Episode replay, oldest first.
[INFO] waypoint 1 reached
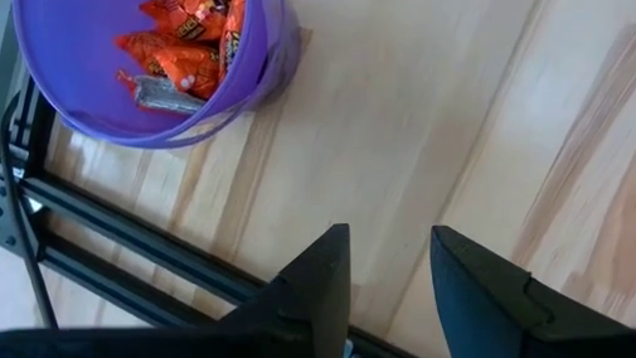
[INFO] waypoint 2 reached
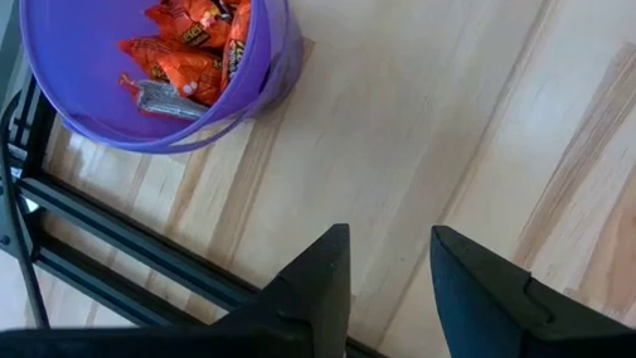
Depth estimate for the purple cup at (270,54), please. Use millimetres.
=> 230
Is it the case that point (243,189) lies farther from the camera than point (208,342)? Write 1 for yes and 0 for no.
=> 1
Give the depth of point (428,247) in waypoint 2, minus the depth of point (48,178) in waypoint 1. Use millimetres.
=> -90
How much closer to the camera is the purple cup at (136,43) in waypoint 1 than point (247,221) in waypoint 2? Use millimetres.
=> 56
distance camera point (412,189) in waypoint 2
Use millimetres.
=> 301
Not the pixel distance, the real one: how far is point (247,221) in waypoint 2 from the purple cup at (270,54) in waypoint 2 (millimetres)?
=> 159
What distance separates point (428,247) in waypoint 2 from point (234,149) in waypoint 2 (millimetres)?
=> 174
